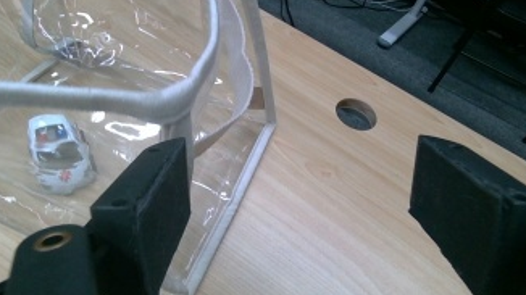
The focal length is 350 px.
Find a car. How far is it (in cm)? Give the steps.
Pixel: (62, 158)
Opposite edges: (47, 115), (72, 190)
Span in the image = sqrt((72 - 47)^2 + (190 - 115)^2) = 79 px
True span: about 6.4 cm
Distance = focal length * true span / span in the image = 350 * 6.4 / 79 = 28.4 cm
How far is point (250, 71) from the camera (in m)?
0.185
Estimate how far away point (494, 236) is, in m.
0.068
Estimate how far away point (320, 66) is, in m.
0.447
